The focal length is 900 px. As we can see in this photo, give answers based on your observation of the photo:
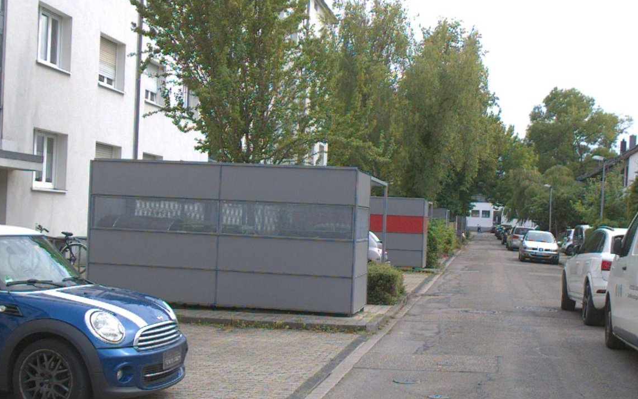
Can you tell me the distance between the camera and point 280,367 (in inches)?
375

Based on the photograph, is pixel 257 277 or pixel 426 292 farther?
pixel 426 292

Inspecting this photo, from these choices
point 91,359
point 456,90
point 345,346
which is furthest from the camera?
point 456,90

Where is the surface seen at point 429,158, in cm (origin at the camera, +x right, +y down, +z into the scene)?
(556, -195, 4519)

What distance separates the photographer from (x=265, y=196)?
14498 millimetres

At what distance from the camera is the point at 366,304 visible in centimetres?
1668

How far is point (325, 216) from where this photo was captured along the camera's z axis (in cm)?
1432

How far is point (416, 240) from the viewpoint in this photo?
98.7 feet

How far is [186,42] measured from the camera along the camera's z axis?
754 inches

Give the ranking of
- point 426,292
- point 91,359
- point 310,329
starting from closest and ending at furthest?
point 91,359 → point 310,329 → point 426,292

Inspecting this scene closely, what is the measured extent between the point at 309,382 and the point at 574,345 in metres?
4.63

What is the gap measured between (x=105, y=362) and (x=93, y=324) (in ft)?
0.97

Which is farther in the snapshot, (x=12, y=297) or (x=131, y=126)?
(x=131, y=126)

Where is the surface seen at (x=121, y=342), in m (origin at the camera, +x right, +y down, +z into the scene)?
(-1.55, 1.07, 7.06)

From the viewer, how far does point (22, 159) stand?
19022 millimetres

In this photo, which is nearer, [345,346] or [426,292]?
[345,346]

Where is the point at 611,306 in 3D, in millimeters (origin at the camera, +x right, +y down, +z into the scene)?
(3858, 1344, 11799)

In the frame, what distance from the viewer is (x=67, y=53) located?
74.1 ft

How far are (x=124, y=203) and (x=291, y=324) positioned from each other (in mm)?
3683

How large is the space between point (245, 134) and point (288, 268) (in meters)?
5.65

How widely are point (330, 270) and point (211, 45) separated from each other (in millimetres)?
7364

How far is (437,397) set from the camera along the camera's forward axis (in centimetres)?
798

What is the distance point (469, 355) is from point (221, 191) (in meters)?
5.64
